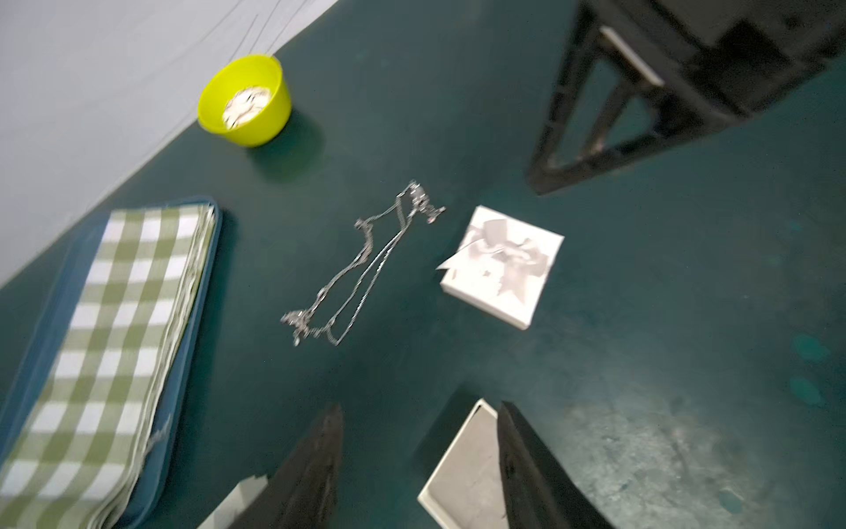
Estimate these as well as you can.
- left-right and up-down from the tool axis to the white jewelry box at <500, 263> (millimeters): right by 68, down by 27
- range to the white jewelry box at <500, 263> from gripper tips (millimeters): 170
